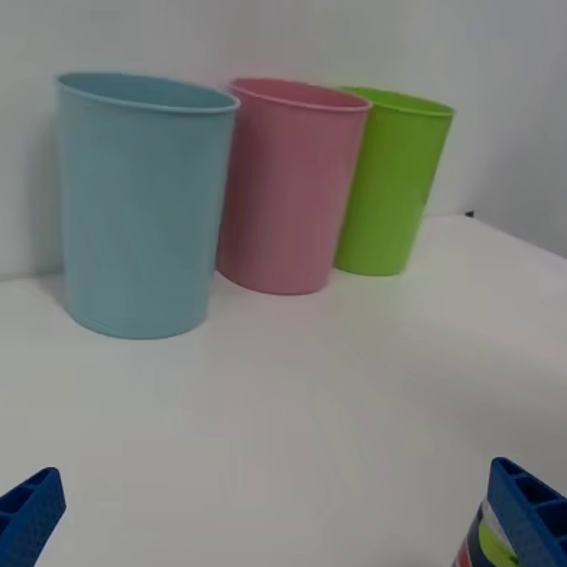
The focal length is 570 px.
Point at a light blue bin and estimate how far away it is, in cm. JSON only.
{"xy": [142, 182], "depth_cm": 47.7}
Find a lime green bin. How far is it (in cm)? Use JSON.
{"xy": [399, 154], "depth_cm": 69.3}
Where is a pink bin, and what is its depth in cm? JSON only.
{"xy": [291, 164], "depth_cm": 60.7}
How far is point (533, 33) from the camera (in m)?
0.982
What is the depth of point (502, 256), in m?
0.939
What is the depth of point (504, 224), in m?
1.234
